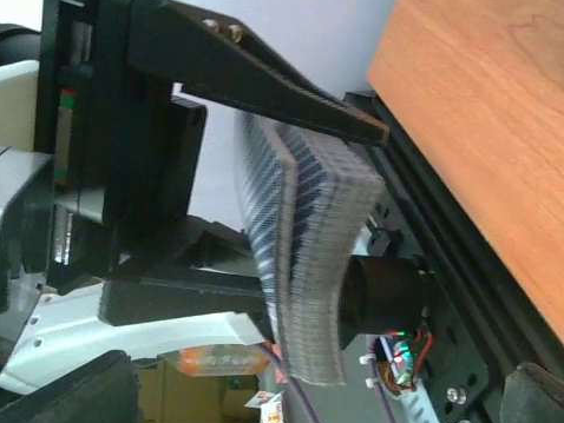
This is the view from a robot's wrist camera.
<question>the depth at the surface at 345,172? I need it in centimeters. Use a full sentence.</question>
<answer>The image puts the surface at 345,172 at a depth of 10.2 centimetres.</answer>
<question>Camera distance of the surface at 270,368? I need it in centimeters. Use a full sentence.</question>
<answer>The distance from the camera to the surface at 270,368 comes out to 75.0 centimetres.</answer>
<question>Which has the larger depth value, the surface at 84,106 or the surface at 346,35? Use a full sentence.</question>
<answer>For the surface at 84,106 versus the surface at 346,35, the deeper object is the surface at 346,35.</answer>
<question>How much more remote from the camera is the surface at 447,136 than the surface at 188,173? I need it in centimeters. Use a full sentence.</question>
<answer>The difference in camera distance, the surface at 447,136 minus the surface at 188,173, is 16.4 centimetres.</answer>
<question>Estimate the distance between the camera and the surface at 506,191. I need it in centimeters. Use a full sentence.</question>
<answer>The camera is separated from the surface at 506,191 by 29.4 centimetres.</answer>
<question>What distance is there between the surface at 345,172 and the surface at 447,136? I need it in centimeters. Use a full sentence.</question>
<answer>A straight line from the surface at 345,172 to the surface at 447,136 would be 29.0 centimetres long.</answer>
